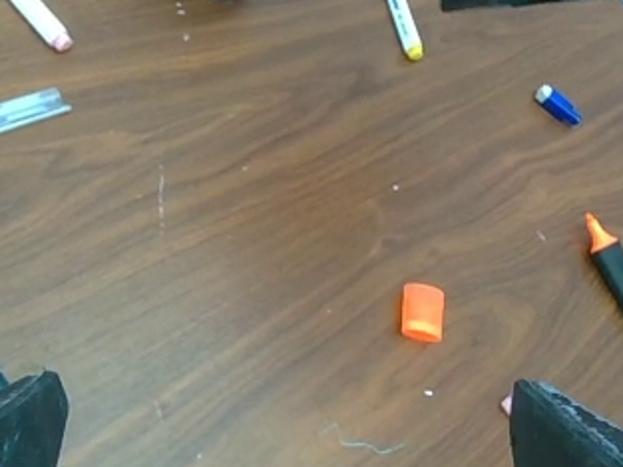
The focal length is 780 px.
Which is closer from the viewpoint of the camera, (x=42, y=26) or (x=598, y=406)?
(x=42, y=26)

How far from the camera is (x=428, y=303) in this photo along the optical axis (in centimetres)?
47.1

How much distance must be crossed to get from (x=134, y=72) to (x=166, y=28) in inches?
1.72

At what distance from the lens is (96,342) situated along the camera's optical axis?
1.288 feet

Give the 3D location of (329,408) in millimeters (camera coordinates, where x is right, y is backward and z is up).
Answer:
(10, -428, -98)

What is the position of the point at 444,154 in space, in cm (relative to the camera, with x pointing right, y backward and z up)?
(9.4, -55.1, 5.6)

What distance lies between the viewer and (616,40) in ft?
2.31

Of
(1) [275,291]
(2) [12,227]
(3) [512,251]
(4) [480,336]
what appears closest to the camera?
(2) [12,227]

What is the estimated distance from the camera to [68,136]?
0.44 meters

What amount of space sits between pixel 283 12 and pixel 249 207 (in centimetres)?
16.1

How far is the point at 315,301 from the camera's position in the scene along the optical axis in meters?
0.46

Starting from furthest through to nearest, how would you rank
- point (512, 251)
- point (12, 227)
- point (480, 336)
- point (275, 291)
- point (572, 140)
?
point (572, 140) > point (512, 251) > point (480, 336) > point (275, 291) > point (12, 227)

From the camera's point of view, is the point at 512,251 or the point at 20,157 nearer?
the point at 20,157

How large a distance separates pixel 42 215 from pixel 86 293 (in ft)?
0.16

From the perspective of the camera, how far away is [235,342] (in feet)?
1.39

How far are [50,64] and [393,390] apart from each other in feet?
0.90

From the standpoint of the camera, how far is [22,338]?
378 mm

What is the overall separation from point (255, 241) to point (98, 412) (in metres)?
0.14

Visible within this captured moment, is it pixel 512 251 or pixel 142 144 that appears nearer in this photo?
pixel 142 144

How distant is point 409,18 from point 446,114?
3.15 inches

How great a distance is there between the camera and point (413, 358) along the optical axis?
1.524ft

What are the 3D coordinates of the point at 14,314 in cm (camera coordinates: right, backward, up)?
(-14.6, -38.2, -4.0)

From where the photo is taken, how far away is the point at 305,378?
430 mm
